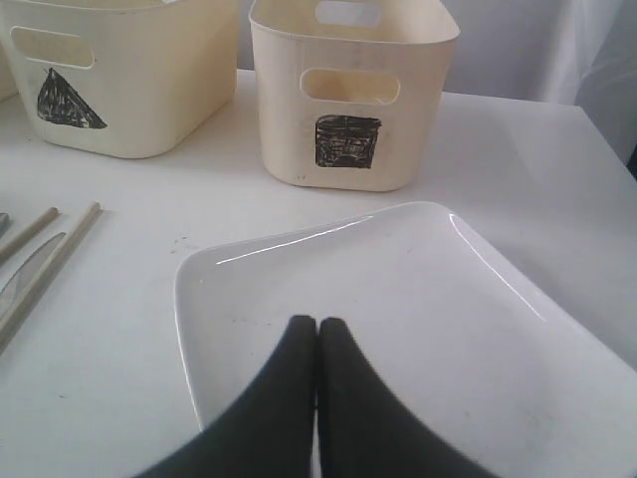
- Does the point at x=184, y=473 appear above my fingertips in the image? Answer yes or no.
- no
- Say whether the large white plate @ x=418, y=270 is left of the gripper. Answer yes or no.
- no
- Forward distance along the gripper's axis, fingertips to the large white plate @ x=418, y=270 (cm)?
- ~24.3 cm
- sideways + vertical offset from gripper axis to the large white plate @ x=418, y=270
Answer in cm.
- right by 8.2 cm, down by 9.9 cm
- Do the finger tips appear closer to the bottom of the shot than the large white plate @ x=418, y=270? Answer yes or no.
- yes
